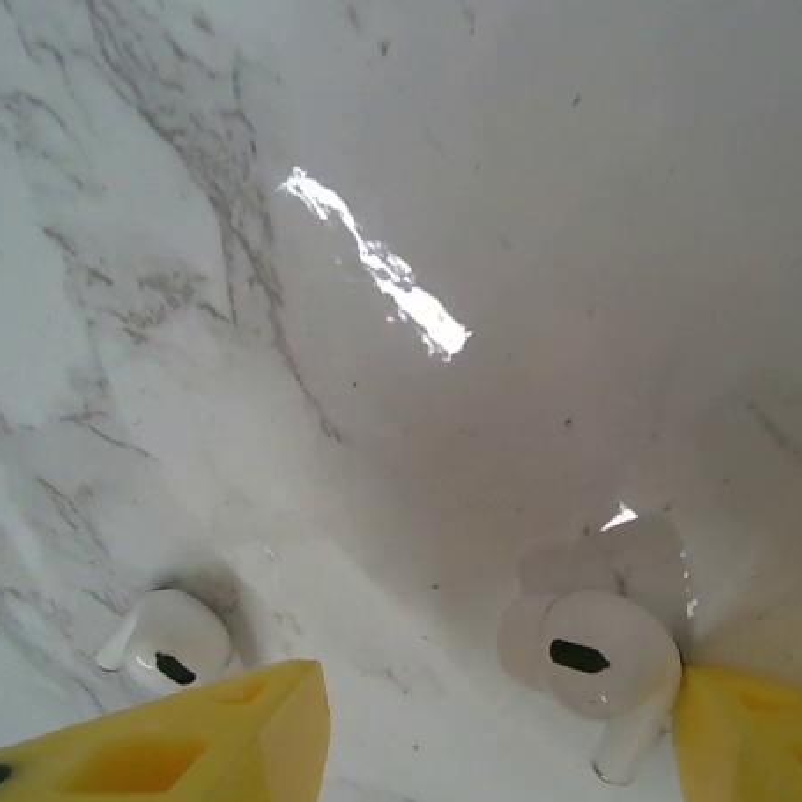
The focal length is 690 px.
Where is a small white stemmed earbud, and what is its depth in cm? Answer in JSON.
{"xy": [589, 647], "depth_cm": 8.6}
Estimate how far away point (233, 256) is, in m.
0.09
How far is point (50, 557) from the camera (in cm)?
13.2
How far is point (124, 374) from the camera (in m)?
0.10
